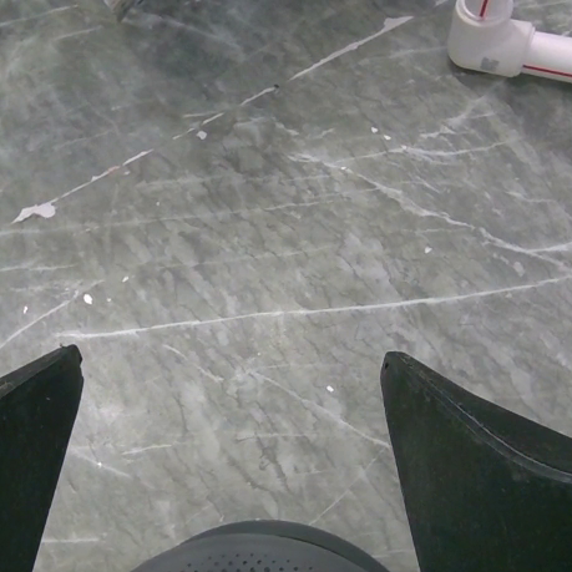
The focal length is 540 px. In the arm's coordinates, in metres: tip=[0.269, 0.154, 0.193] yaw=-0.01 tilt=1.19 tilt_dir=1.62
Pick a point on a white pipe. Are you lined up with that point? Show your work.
White pipe: at (497, 44)
Spot straight below the gripper: (288, 423)
Error right in the picture ≈ 0.141 m
Error up in the picture ≈ 0.227 m
Picture right, in the arm's axes = (cos(yaw), sin(yaw)) = (cos(-0.01), sin(-0.01)) = (1.000, -0.010)
Picture up, in the arm's axes = (-sin(yaw), cos(yaw)) = (0.010, 1.000)
Move = error right × picture right + error up × picture up = 0.141 × (1.000, -0.010) + 0.227 × (0.010, 1.000) = (0.143, 0.226) m
New position = tip + move = (0.269, 0.154) + (0.143, 0.226) = (0.412, 0.380) m
Distance to move = √(0.143² + 0.226²) = 0.267 m
Lined up (within 0.02 m)? 0.267 ≥ 0.02, so no
